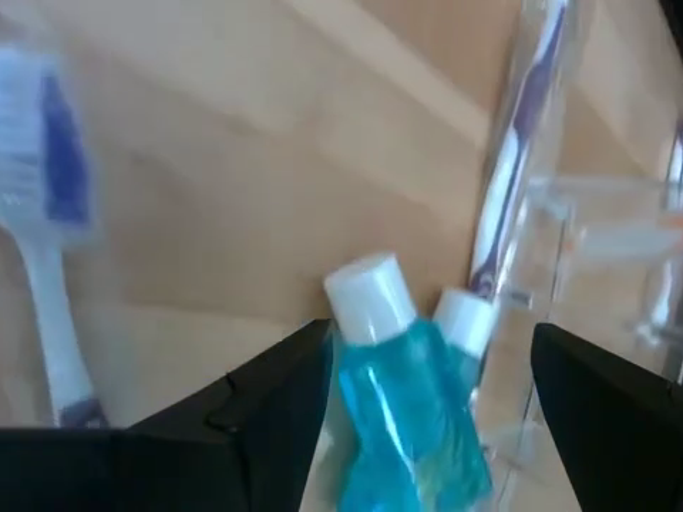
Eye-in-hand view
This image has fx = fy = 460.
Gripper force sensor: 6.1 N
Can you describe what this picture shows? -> A black gripper reaches toward blue-green liquid in white-capped bottles on a wooden surface, with a toothbrush to the left and clear plastic containers to the right.
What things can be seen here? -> There are toothbrushes, white-capped bottles of blue-green liquid, clear plastic containers, a wooden surface and black gripper fingers.
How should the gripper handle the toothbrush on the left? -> Grip it by the handle, not the bristles.
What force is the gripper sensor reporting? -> The gripper force sensor reports 6.1 N.
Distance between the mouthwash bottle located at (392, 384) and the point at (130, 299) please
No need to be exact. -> 7cm
